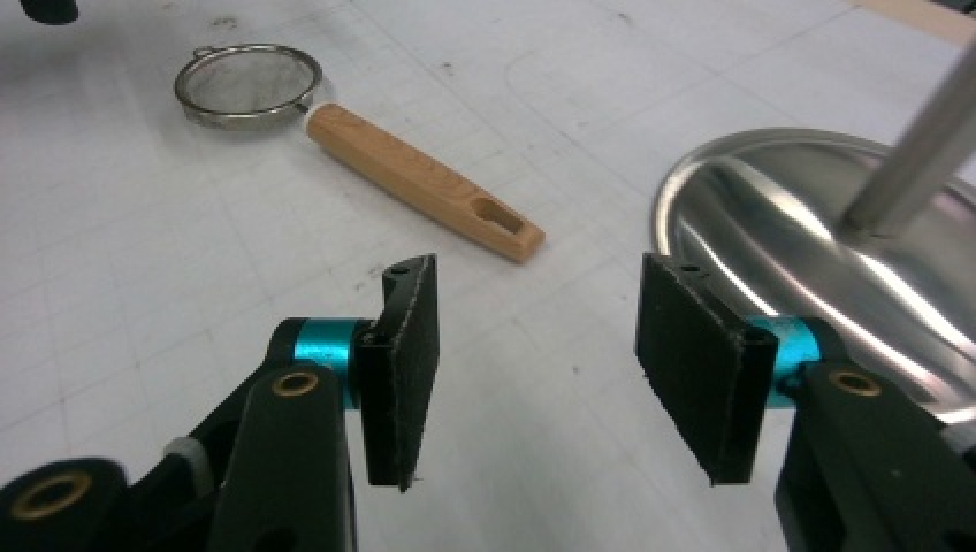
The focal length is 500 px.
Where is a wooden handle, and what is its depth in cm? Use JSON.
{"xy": [410, 175], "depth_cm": 20.4}
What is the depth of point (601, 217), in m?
0.210
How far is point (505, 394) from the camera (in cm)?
16.4
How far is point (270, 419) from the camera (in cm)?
6.1
